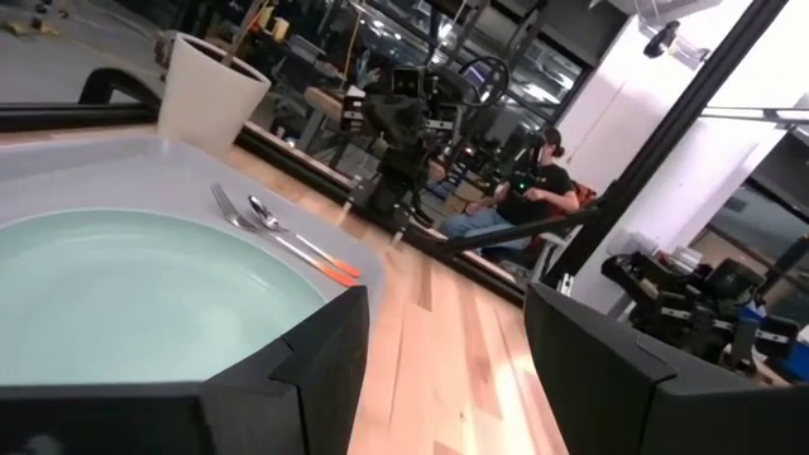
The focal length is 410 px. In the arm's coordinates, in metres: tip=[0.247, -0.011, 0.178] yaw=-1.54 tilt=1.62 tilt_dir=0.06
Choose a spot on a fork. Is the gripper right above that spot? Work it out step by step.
Fork: pixel (234, 216)
Where the gripper would land: below the picture
Gap right in the picture ≈ -0.148 m
Gap up in the picture ≈ 0.380 m
Picture right, in the arm's axes = (cos(yaw), sin(yaw)) = (cos(-1.54), sin(-1.54)) = (0.031, -1.000)
Picture up, in the arm's axes = (-sin(yaw), cos(yaw)) = (1.000, 0.031)
Move = gap right × picture right + gap up × picture up = -0.148 × (0.031, -1.000) + 0.380 × (1.000, 0.031) = (0.375, 0.160) m
Target = tip + move = (0.247, -0.011) + (0.375, 0.160) = (0.622, 0.149) m
Distance to move = √(0.375² + 0.160²) = 0.408 m
Lined up (within 0.02 m)? 0.408 ≥ 0.02, so no
